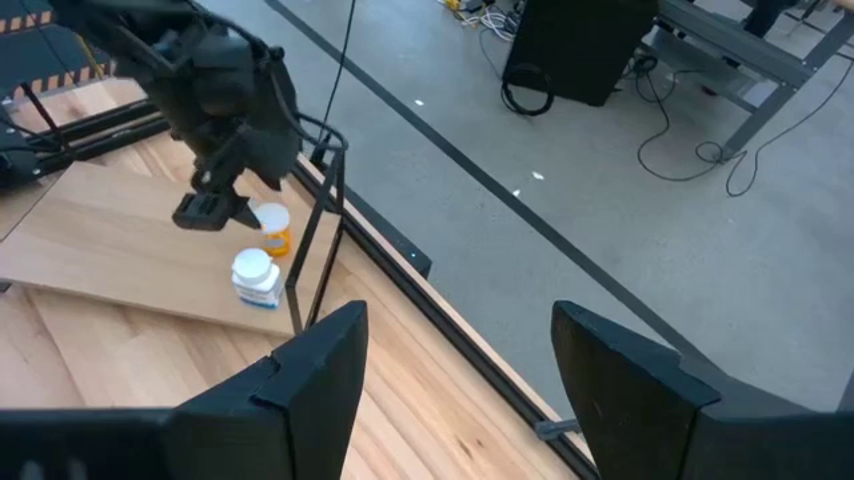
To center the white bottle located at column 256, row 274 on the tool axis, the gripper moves 7.8 inches to the left and 5.9 inches down.
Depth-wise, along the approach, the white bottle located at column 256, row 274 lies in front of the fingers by 13.6 inches.
